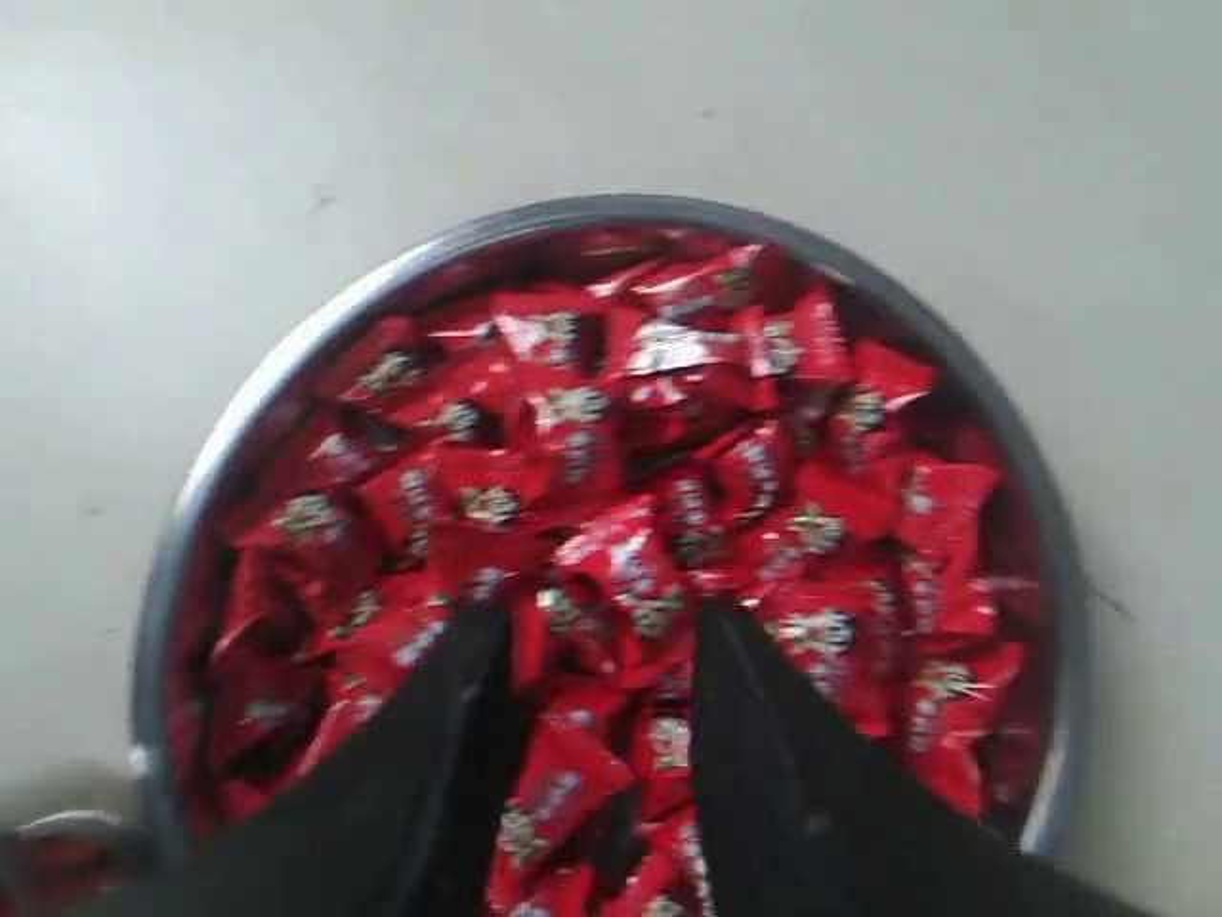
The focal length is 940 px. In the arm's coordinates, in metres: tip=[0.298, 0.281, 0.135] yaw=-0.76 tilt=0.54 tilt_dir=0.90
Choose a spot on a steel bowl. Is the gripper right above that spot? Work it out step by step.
Steel bowl: at (184, 600)
Spot straight below the gripper: (621, 631)
Gap right in the picture ≈ -0.109 m
Gap up in the picture ≈ 0.006 m
Picture right, in the arm's axes = (cos(yaw), sin(yaw)) = (cos(-0.76), sin(-0.76)) = (0.725, -0.689)
Picture up, in the arm's axes = (-sin(yaw), cos(yaw)) = (0.689, 0.725)
Move = gap right * picture right + gap up * picture up = -0.109 * (0.725, -0.689) + 0.006 * (0.689, 0.725) = (-0.075, 0.079) m
New position = tip + move = (0.298, 0.281) + (-0.075, 0.079) = (0.223, 0.360) m
Distance to move = sqrt((-0.075)^2 + 0.079^2) = 0.109 m
Lined up (within 0.02 m)? 0.109 >= 0.02, so no
